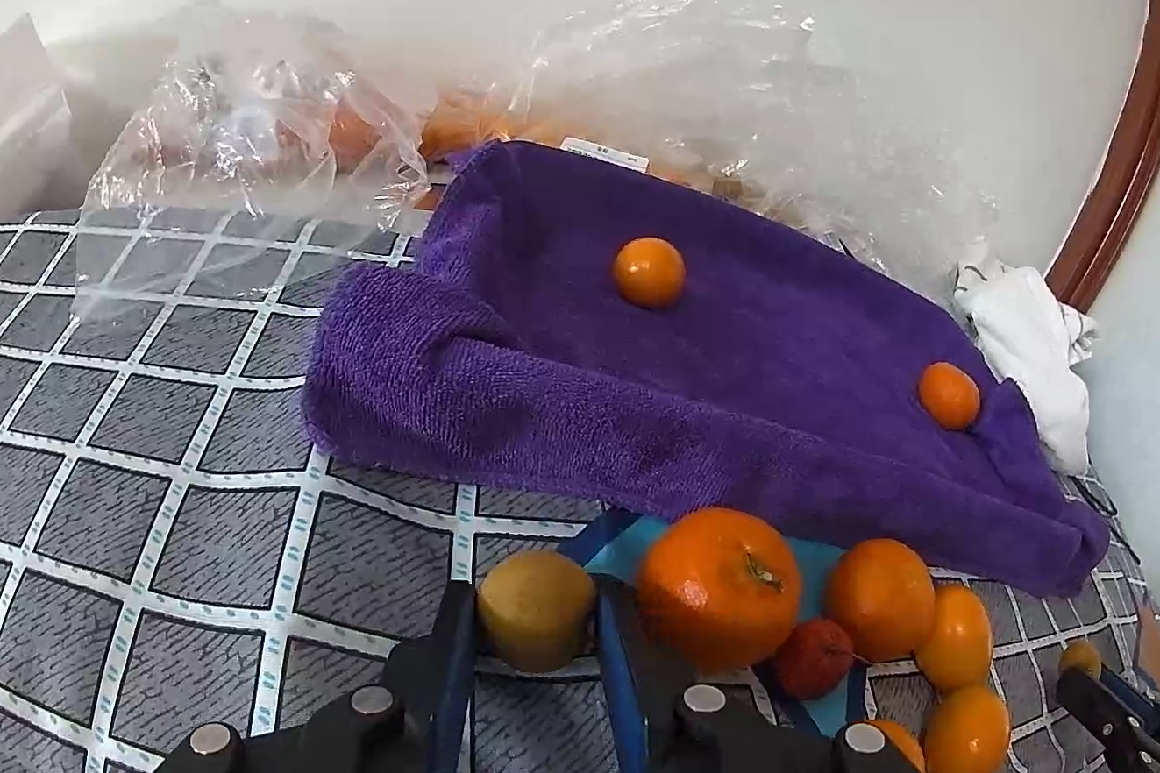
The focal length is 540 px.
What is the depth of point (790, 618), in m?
0.12
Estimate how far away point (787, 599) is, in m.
0.12
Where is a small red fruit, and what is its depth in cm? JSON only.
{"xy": [810, 659], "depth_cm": 12.3}
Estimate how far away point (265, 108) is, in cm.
20.7
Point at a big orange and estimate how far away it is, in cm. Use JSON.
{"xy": [719, 589], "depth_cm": 11.2}
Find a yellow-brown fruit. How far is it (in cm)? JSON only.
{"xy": [536, 615], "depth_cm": 10.8}
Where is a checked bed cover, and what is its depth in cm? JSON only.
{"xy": [105, 483], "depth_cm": 11.8}
